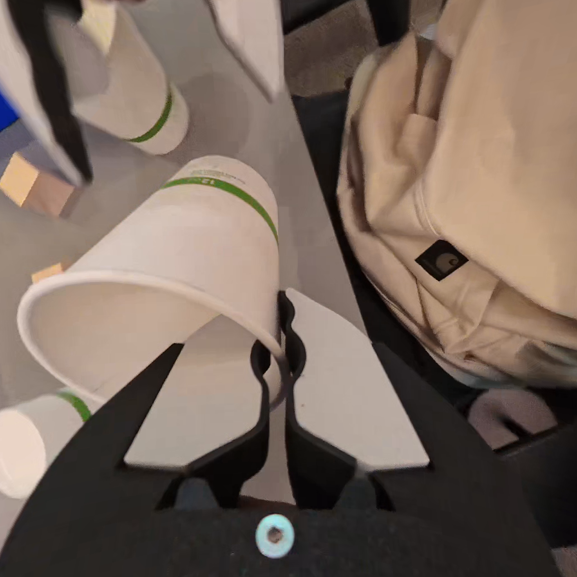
point (149, 561) or point (135, 299) farther away: point (135, 299)
point (295, 313) or point (482, 265) farther away: point (482, 265)
point (314, 467) or point (558, 127) farther away: point (558, 127)
estimated depth of point (158, 246): 0.09 metres
Euclidean distance point (482, 265) to point (149, 561): 0.30 metres
point (135, 299) to point (558, 127) dist: 0.29 metres
point (295, 313) to point (314, 467) straight line: 0.05 metres
